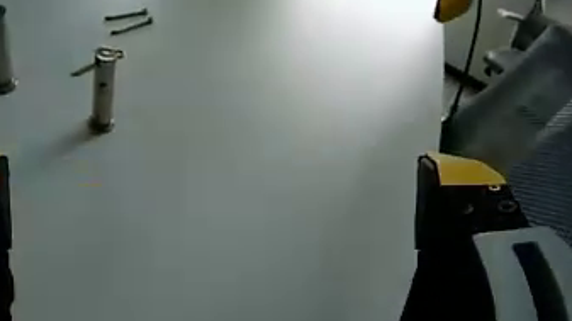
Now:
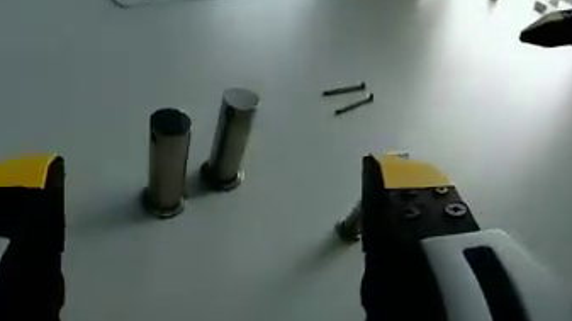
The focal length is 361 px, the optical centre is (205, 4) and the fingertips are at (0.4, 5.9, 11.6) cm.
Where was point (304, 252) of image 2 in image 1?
[57, 140]
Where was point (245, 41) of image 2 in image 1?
out of view
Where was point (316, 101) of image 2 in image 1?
[98, 24]
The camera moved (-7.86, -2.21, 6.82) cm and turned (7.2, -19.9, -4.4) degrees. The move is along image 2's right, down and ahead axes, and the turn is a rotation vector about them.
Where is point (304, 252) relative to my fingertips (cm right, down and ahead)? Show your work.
In image 1: (57, 140)
Lens distortion: too large to triangulate
Depth ≈ 15.6 cm
Right of the camera ≈ 5.3 cm
Down from the camera ≈ 13.4 cm
From the fingertips = (right, down, depth) - fingertips = (5.3, 13.4, 15.6) - (0.4, 5.9, 11.6) = (4.9, 7.5, 4.0) cm
Between the fingers? no
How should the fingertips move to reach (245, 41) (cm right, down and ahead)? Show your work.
In image 1: out of view, so can't triangulate
Depth ≈ 37.6 cm
Right of the camera = (x - centre x) · depth / focal length = (245 - 205) · 37.6 / 361 = 4.2 cm
Down from the camera = (y - centre y) · depth / focal length = (41 - 4) · 37.6 / 361 = 3.9 cm
From the fingertips = (right, down, depth) - fingertips = (4.2, 3.9, 37.6) - (0.4, 5.9, 11.6) = (3.8, -2.0, 26.0) cm
Between the fingers? no
